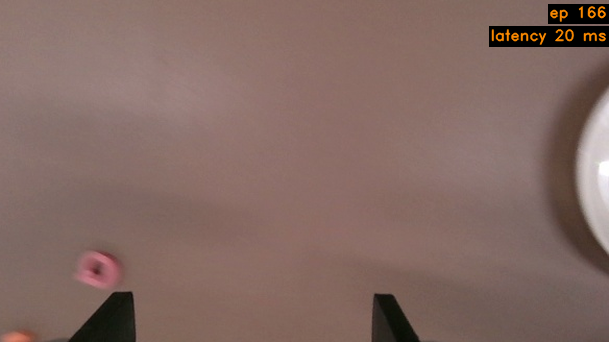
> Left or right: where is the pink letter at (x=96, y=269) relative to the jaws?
left
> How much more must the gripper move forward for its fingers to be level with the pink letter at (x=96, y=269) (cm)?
around 20.9 cm
